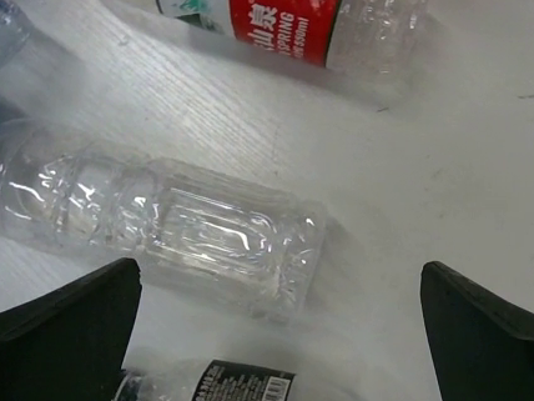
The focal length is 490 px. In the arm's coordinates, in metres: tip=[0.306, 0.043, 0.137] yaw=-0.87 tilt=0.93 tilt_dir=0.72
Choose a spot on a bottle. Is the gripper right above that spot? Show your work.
Bottle: at (208, 234)
Spot straight below the gripper: (290, 259)
Gap right in the picture ≈ -0.037 m
Gap up in the picture ≈ 0.012 m
Picture right, in the arm's axes = (cos(yaw), sin(yaw)) = (cos(-0.87), sin(-0.87)) = (0.645, -0.764)
Picture up, in the arm's axes = (-sin(yaw), cos(yaw)) = (0.764, 0.645)
Move = gap right × picture right + gap up × picture up = -0.037 × (0.645, -0.764) + 0.012 × (0.764, 0.645) = (-0.015, 0.036) m
New position = tip + move = (0.306, 0.043) + (-0.015, 0.036) = (0.291, 0.079) m
Distance to move = √((-0.015)² + 0.036²) = 0.039 m
Lined up (within 0.02 m)? 0.039 ≥ 0.02, so no
